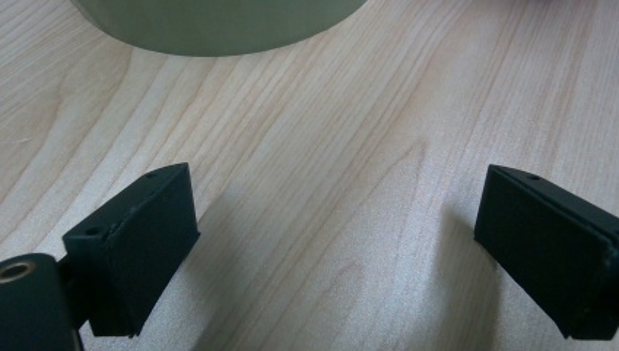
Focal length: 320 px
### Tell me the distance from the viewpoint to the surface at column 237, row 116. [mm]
116

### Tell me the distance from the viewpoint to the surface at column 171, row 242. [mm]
76

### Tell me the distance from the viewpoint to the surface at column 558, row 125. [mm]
114

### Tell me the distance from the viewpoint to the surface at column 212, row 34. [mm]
118

